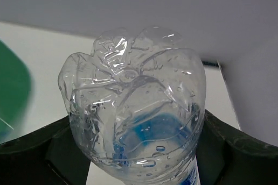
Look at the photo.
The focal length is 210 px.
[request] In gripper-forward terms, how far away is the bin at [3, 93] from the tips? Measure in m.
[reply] Roughly 0.108 metres ahead of the tips.
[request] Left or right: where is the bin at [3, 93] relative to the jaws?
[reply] Pretty sure it's left.
